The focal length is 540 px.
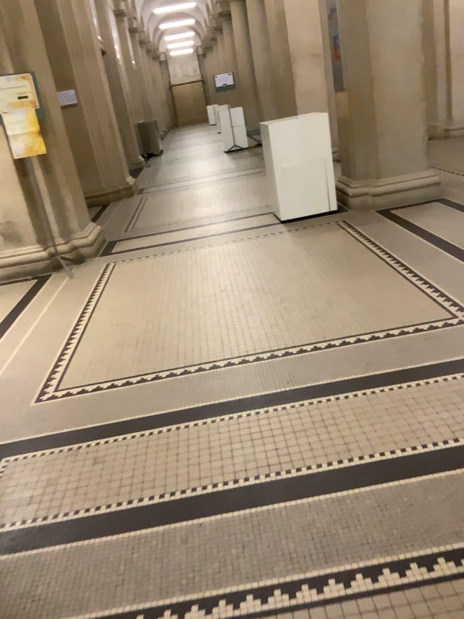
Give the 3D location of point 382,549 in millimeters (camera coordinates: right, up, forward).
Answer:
(450, -719, 1628)

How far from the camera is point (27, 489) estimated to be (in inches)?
86.2

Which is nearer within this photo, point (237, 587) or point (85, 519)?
point (237, 587)

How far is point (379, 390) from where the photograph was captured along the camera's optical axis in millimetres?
2445

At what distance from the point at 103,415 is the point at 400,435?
1.38m

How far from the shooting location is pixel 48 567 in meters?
1.79

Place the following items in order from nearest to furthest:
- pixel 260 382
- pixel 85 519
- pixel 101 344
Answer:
pixel 85 519, pixel 260 382, pixel 101 344

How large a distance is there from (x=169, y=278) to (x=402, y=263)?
185cm

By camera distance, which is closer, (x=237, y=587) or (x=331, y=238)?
(x=237, y=587)

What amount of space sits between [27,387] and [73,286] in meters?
1.88

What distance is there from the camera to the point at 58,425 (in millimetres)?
2609

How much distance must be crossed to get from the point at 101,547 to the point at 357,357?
5.02 ft

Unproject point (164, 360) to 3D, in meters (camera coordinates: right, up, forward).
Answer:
(-0.39, -0.29, 3.10)

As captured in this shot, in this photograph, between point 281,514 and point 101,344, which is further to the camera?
point 101,344

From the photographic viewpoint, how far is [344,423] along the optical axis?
225 centimetres

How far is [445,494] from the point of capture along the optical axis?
1.79 m

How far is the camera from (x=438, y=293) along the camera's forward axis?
10.9 feet

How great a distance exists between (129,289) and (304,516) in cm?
296

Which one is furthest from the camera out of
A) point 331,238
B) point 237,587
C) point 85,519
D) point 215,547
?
point 331,238

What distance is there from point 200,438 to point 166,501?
0.39 m

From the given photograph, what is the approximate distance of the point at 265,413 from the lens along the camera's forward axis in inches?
95.4

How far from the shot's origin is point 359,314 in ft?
10.7

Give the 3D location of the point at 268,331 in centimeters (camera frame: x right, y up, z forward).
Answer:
(22, -13, 322)
